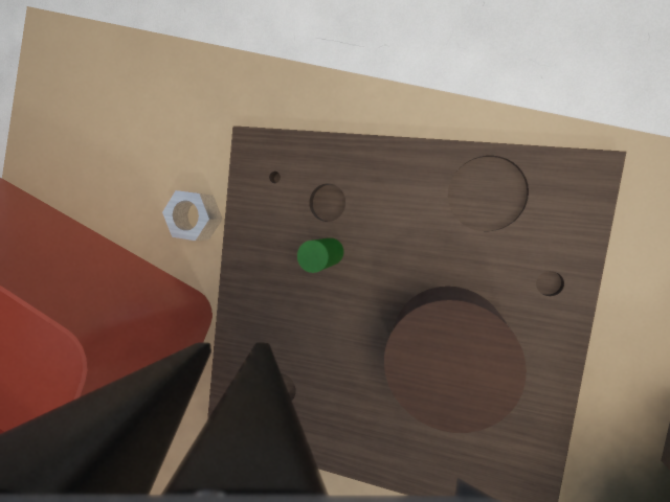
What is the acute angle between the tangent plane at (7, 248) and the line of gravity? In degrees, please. 0 degrees
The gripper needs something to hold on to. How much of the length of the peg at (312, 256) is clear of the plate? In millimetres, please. 29 mm
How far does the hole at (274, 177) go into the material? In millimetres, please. 7 mm
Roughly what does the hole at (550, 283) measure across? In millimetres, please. 11 mm
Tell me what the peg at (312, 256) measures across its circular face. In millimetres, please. 14 mm
